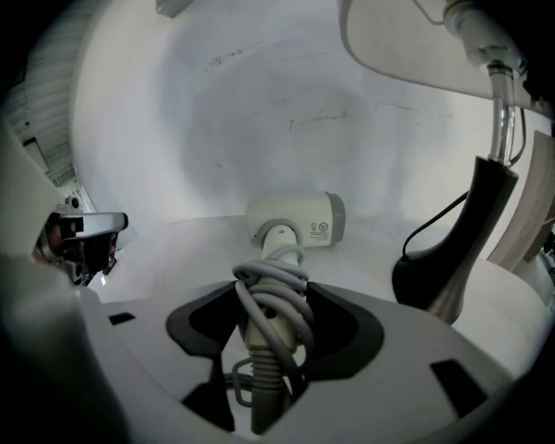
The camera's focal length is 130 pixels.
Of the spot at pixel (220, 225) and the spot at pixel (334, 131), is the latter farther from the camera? No.
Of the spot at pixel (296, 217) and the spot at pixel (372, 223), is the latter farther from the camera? Yes.
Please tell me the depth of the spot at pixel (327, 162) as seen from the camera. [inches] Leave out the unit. 8
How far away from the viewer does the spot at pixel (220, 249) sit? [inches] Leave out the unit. 9
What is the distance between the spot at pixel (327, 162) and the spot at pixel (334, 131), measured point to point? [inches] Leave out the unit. 2
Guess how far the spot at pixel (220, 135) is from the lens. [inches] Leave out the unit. 8
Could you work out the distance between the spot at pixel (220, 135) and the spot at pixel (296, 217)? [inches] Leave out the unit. 8
